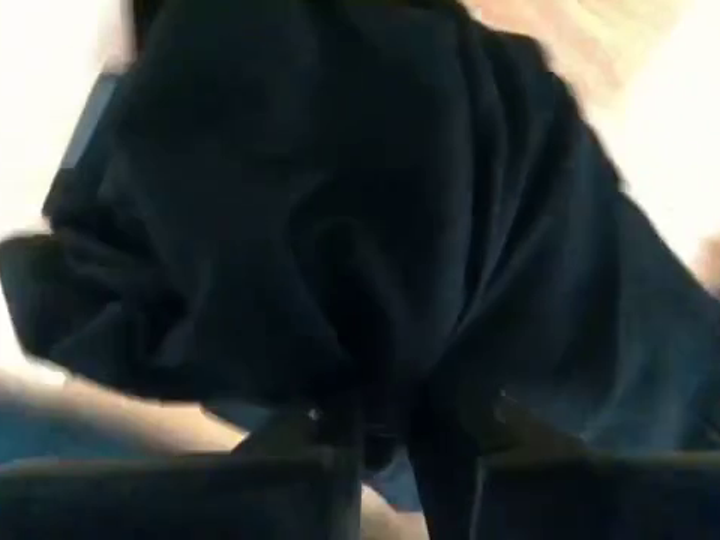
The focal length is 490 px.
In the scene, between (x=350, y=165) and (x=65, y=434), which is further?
(x=65, y=434)

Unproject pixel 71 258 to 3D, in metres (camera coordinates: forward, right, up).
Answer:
(0.121, -0.073, 0.003)

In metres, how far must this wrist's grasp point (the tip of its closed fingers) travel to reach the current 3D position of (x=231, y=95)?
0.069

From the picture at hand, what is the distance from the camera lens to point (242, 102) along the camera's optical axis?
0.361ft

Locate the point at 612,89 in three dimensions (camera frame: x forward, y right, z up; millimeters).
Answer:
(150, 77, 55)

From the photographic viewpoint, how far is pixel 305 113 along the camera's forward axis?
11.2 centimetres

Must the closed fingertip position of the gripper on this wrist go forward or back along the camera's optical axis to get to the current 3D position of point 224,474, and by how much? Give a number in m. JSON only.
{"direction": "back", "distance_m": 0.074}

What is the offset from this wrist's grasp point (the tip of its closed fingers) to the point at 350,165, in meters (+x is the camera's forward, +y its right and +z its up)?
(0.001, -0.010, 0.043)

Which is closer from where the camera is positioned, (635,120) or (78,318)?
(78,318)

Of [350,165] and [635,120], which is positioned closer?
[350,165]

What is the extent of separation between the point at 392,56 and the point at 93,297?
93 mm

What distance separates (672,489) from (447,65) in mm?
97

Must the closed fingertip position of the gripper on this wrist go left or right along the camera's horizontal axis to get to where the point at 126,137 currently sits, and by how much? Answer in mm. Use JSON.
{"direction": "left", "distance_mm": 60}

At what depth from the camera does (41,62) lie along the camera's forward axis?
121 millimetres

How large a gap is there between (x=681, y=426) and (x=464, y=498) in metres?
0.150

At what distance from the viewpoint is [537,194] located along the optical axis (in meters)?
0.125

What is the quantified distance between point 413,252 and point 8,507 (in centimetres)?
8.3

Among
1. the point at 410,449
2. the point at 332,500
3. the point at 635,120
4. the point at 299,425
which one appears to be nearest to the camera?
the point at 332,500

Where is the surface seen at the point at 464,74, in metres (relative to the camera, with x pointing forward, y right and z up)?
(0.112, 0.024, 0.045)

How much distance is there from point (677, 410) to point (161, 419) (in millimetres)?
183

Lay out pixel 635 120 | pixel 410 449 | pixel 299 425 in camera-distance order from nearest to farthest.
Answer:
1. pixel 299 425
2. pixel 410 449
3. pixel 635 120

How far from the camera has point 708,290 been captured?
18.4cm

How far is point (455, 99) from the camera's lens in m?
0.110

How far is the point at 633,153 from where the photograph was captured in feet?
0.525

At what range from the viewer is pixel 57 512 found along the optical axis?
0.036 meters

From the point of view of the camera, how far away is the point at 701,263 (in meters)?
0.183

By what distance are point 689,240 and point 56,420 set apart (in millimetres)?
229
